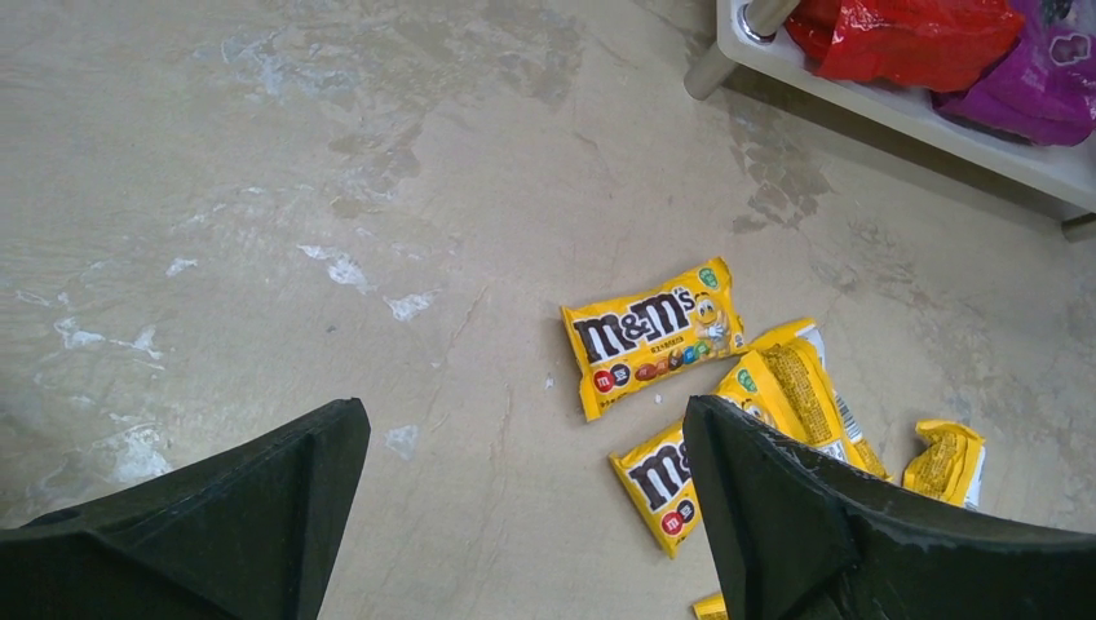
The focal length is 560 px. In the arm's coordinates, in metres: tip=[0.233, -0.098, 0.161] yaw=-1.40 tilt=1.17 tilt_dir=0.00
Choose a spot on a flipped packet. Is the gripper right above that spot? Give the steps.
Flipped packet: pixel (645, 335)
Going straight down, the gripper lands at: (428, 448)
Error right in the picture ≈ 0.115 m
Error up in the picture ≈ 0.065 m
Picture right, in the arm's axes = (cos(yaw), sin(yaw)) = (cos(-1.40), sin(-1.40)) = (0.170, -0.985)
Picture up, in the arm's axes = (-sin(yaw), cos(yaw)) = (0.985, 0.170)
Move = error right * picture right + error up * picture up = 0.115 * (0.170, -0.985) + 0.065 * (0.985, 0.170) = (0.084, -0.102) m
Goal = tip + move = (0.233, -0.098) + (0.084, -0.102) = (0.317, -0.200) m
Distance to move = sqrt(0.084^2 + (-0.102)^2) = 0.132 m
Lined up (within 0.02 m)? 0.132 >= 0.02, so no
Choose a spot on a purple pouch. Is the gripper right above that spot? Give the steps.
Purple pouch: pixel (1029, 100)
Going straight down, the gripper lands at: (428, 448)
Error right in the picture ≈ 0.375 m
Error up in the picture ≈ 0.239 m
Picture right, in the arm's axes = (cos(yaw), sin(yaw)) = (cos(-1.40), sin(-1.40)) = (0.170, -0.985)
Picture up, in the arm's axes = (-sin(yaw), cos(yaw)) = (0.985, 0.170)
Move = error right * picture right + error up * picture up = 0.375 * (0.170, -0.985) + 0.239 * (0.985, 0.170) = (0.299, -0.329) m
Goal = tip + move = (0.233, -0.098) + (0.299, -0.329) = (0.532, -0.427) m
Distance to move = sqrt(0.299^2 + (-0.329)^2) = 0.445 m
Lined up (within 0.02 m)? 0.445 >= 0.02, so no
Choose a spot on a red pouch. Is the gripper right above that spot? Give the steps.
Red pouch: pixel (926, 44)
Going straight down, the gripper lands at: (428, 448)
Error right in the picture ≈ 0.263 m
Error up in the picture ≈ 0.241 m
Picture right, in the arm's axes = (cos(yaw), sin(yaw)) = (cos(-1.40), sin(-1.40)) = (0.170, -0.985)
Picture up, in the arm's axes = (-sin(yaw), cos(yaw)) = (0.985, 0.170)
Move = error right * picture right + error up * picture up = 0.263 * (0.170, -0.985) + 0.241 * (0.985, 0.170) = (0.282, -0.218) m
Goal = tip + move = (0.233, -0.098) + (0.282, -0.218) = (0.515, -0.316) m
Distance to move = sqrt(0.282^2 + (-0.218)^2) = 0.356 m
Lined up (within 0.02 m)? 0.356 >= 0.02, so no
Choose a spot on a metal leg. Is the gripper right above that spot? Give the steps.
Metal leg: pixel (714, 67)
Going straight down, the gripper lands at: (428, 448)
Error right in the picture ≈ 0.172 m
Error up in the picture ≈ 0.264 m
Picture right, in the arm's axes = (cos(yaw), sin(yaw)) = (cos(-1.40), sin(-1.40)) = (0.170, -0.985)
Picture up, in the arm's axes = (-sin(yaw), cos(yaw)) = (0.985, 0.170)
Move = error right * picture right + error up * picture up = 0.172 * (0.170, -0.985) + 0.264 * (0.985, 0.170) = (0.289, -0.125) m
Goal = tip + move = (0.233, -0.098) + (0.289, -0.125) = (0.522, -0.223) m
Distance to move = sqrt(0.289^2 + (-0.125)^2) = 0.315 m
Lined up (within 0.02 m)? 0.315 >= 0.02, so no
